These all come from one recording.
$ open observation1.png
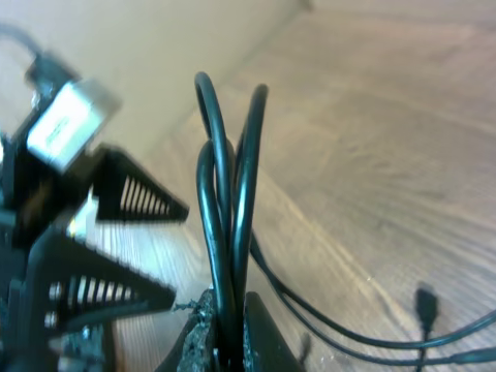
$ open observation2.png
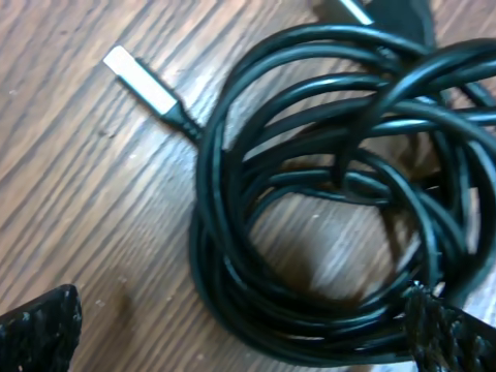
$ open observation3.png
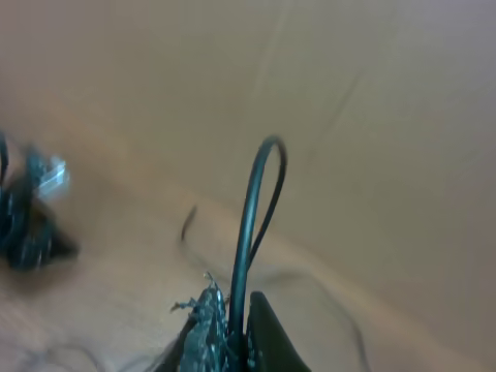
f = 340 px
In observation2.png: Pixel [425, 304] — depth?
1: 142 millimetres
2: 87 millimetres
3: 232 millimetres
2: 87 millimetres
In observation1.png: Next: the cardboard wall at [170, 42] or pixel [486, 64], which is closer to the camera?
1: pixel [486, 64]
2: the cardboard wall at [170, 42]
1: pixel [486, 64]
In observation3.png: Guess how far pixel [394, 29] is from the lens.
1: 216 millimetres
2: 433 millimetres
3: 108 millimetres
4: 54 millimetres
2: 433 millimetres
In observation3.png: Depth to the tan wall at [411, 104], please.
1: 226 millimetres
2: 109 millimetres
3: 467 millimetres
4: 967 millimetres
3: 467 millimetres
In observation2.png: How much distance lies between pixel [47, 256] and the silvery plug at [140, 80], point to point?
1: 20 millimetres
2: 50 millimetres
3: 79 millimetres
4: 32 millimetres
3: 79 millimetres
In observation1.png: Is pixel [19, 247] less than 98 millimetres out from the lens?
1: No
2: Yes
1: No
